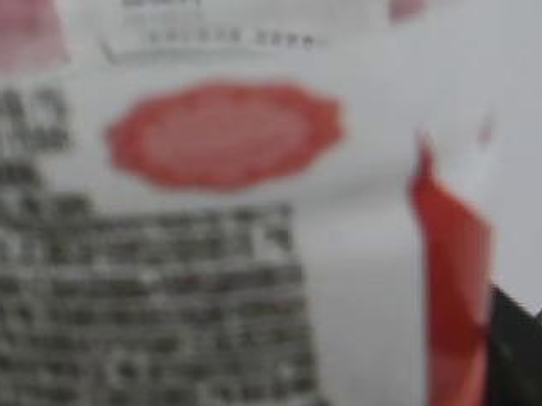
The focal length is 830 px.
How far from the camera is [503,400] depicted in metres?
0.084

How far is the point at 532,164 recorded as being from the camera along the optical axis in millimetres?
266

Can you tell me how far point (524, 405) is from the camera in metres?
0.080

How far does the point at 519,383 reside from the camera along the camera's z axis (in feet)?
0.275
